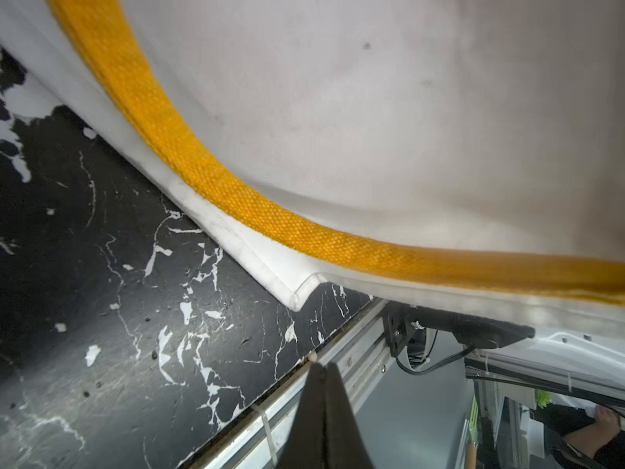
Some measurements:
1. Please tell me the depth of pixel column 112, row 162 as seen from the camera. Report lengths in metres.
0.153 m
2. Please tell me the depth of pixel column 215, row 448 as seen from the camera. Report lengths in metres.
0.193 m
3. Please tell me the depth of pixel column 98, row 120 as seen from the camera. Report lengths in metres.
0.145 m
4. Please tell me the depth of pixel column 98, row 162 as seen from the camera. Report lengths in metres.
0.148 m
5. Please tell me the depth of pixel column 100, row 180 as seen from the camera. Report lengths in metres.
0.149 m
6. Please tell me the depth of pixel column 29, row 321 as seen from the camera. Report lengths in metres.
0.130 m
